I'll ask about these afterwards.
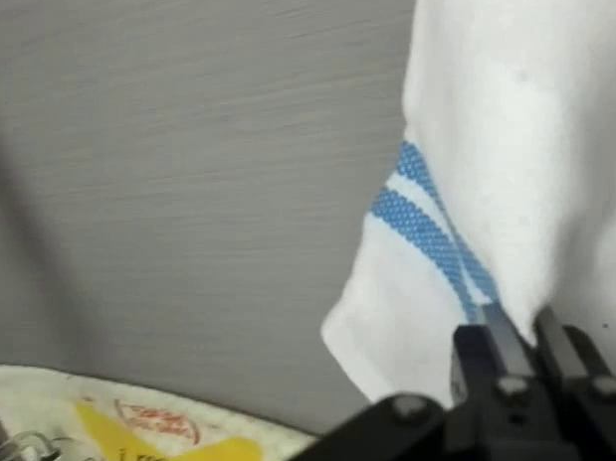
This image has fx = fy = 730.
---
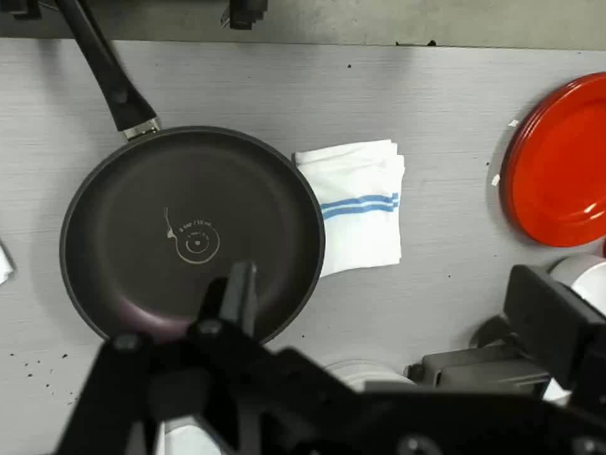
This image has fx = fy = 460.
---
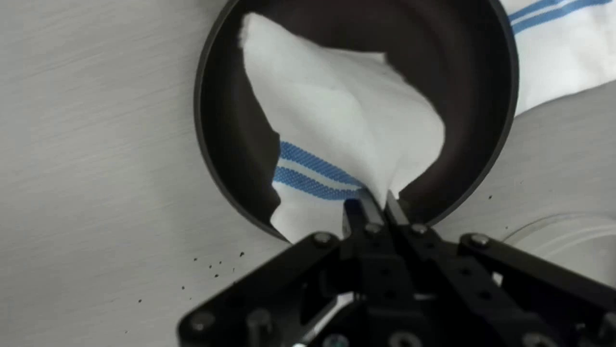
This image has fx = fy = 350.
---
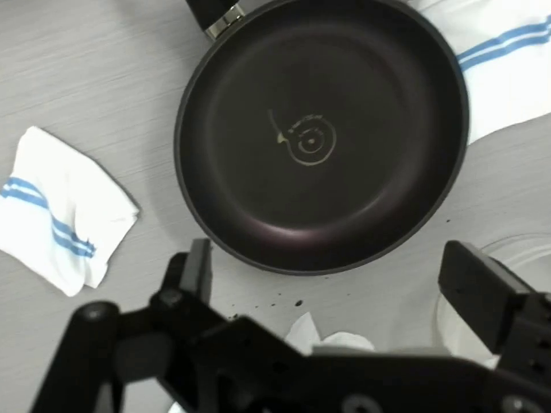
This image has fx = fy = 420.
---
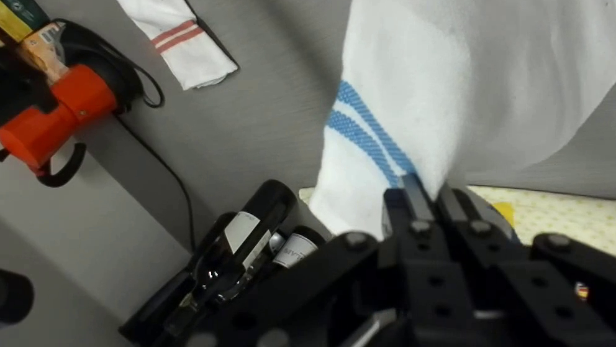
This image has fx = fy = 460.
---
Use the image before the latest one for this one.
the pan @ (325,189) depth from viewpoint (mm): 504
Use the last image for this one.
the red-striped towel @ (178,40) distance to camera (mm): 703
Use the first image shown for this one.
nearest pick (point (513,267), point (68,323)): point (513,267)
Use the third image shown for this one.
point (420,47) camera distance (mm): 353
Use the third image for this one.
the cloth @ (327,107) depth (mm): 147
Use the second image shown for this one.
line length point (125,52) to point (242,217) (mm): 229
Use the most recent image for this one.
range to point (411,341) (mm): 85
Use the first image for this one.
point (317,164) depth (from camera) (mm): 412
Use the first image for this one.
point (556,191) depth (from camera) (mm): 147
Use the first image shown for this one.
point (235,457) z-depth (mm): 578
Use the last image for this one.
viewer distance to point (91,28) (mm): 865
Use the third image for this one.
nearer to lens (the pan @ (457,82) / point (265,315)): point (265,315)
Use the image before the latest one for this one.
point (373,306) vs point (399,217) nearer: point (399,217)
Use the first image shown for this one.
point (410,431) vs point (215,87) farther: point (215,87)
